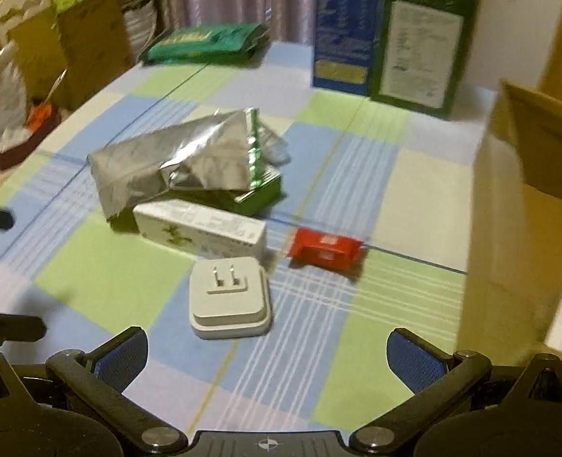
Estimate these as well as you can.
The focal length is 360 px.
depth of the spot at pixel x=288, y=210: 381 millimeters
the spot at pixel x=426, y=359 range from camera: 96 millimeters
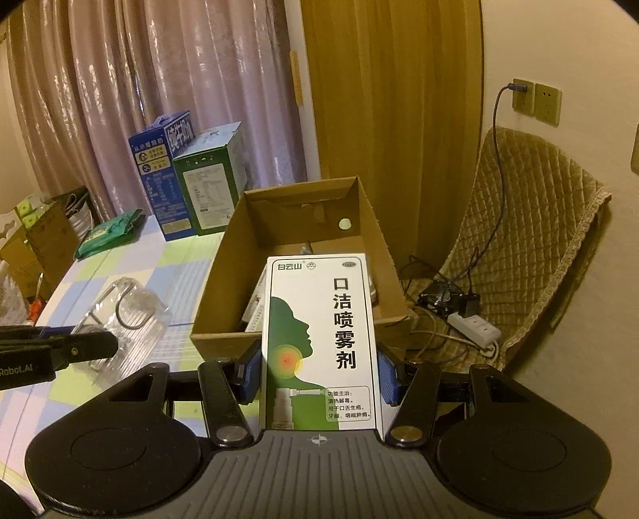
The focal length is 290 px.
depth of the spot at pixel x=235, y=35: 1083 millimeters
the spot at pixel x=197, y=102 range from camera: 1296 millimeters
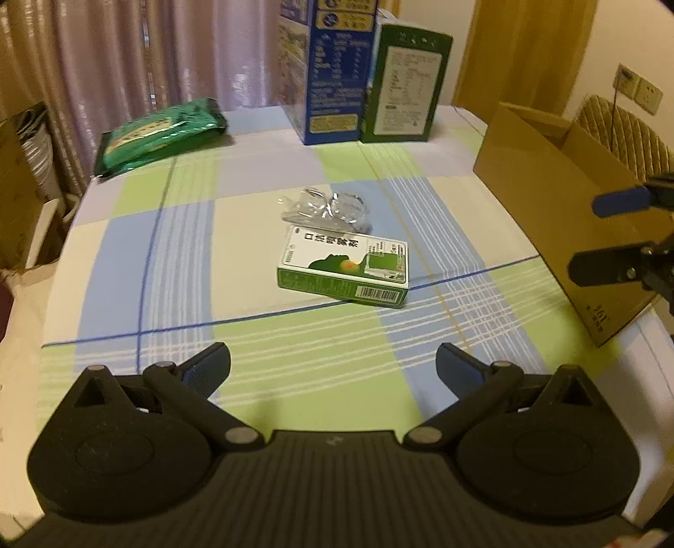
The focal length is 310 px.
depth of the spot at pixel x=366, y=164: 440 millimeters
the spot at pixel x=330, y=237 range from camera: 291 millimeters
